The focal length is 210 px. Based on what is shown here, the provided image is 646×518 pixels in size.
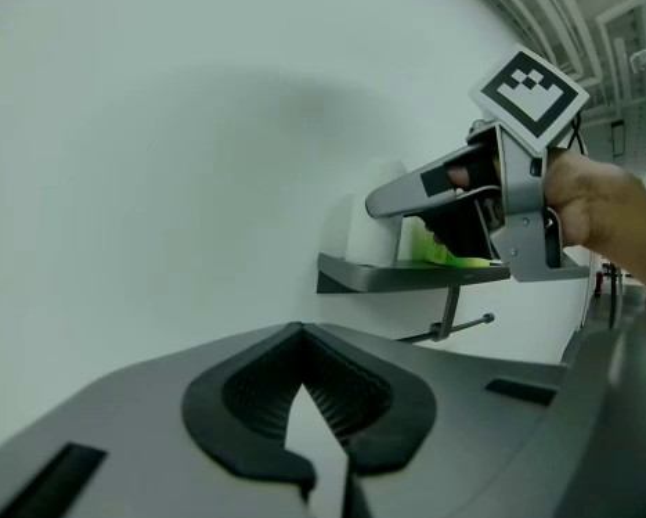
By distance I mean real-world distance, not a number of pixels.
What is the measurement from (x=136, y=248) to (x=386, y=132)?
35.4cm

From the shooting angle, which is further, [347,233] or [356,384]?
[347,233]

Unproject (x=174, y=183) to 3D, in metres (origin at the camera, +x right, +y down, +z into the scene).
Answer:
(-0.157, -0.076, 0.179)

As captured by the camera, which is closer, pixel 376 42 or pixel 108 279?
pixel 108 279

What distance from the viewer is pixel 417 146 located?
0.286 meters

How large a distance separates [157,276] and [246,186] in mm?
141

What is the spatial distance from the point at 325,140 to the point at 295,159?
49 millimetres

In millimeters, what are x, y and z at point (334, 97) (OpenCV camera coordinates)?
(19, -212, 228)

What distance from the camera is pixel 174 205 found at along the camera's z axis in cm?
18.3

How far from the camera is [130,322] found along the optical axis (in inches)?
7.08

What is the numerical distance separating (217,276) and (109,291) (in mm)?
131

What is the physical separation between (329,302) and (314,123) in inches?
8.85

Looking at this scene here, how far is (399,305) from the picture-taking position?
0.993ft

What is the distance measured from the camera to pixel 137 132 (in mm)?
151

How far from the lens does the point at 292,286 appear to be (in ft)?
0.797

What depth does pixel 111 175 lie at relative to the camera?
149 millimetres

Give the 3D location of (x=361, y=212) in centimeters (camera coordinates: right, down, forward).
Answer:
(3.8, -4.4, 19.6)

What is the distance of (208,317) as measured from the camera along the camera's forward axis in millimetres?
212

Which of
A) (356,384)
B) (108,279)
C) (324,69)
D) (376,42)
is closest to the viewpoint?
(356,384)

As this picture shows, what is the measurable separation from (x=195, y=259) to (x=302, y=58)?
29.4 cm

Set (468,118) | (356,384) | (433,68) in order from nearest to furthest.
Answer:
1. (356,384)
2. (433,68)
3. (468,118)

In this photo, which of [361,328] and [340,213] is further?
[361,328]

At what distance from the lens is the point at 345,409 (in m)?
0.086
